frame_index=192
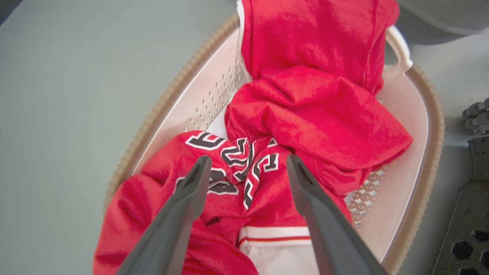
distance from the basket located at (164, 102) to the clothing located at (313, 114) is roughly 14.3 centimetres
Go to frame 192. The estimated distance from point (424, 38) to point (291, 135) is 30.0 centimetres.
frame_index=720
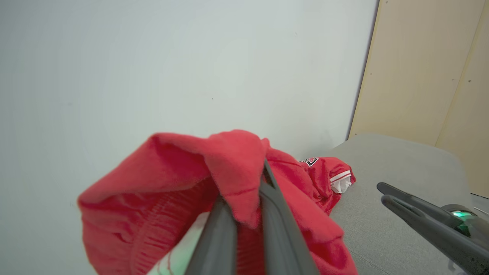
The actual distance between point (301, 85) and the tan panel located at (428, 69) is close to 92.0 centimetres.
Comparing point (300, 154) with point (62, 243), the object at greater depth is point (300, 154).
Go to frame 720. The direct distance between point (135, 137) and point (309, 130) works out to 93.7 centimetres.
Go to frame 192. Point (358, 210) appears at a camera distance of 21.1 centimetres.
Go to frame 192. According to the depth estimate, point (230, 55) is 19.5 centimetres from the camera.
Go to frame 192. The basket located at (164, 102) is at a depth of 15.8 centimetres.
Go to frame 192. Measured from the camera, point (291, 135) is 18.2 centimetres away.
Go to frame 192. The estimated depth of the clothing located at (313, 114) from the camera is 19.0 centimetres.
